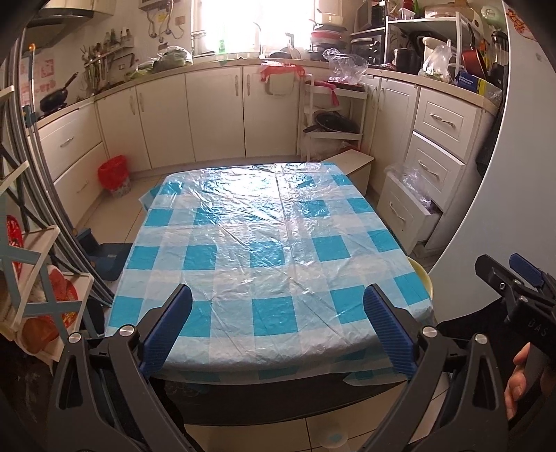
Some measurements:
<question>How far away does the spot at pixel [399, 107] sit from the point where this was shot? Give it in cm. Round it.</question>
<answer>80 centimeters.</answer>
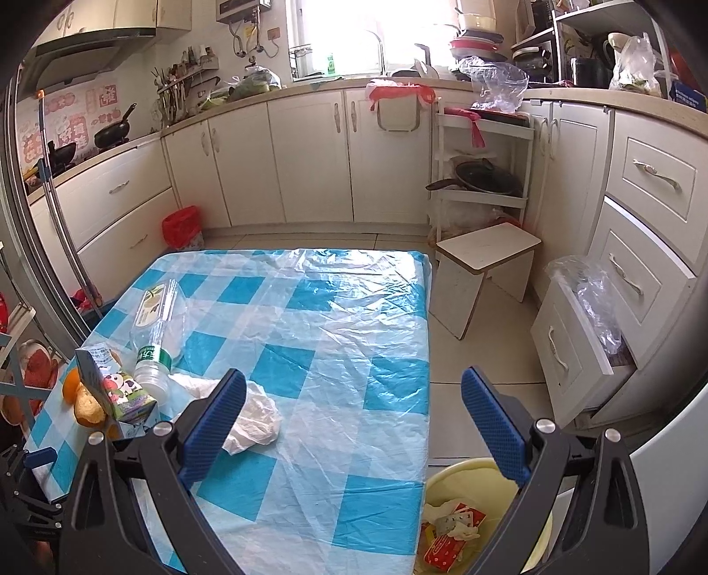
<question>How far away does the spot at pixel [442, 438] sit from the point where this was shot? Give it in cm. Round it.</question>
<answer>57 centimeters.</answer>
